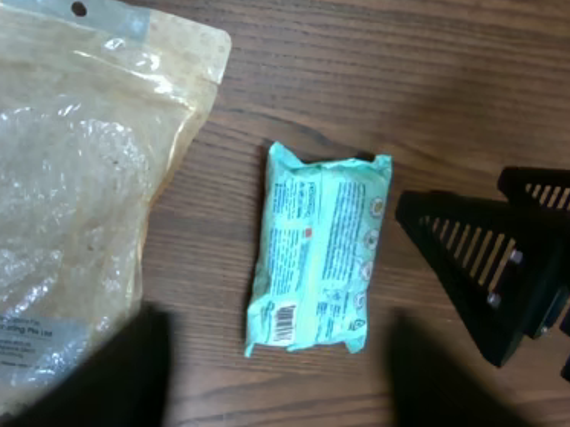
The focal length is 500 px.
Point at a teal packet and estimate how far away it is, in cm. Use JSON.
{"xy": [324, 196], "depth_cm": 28.5}
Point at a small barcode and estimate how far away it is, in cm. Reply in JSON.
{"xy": [288, 312], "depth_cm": 29.5}
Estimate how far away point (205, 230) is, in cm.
29.4
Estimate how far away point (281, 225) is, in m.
0.280
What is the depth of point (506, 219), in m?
0.192
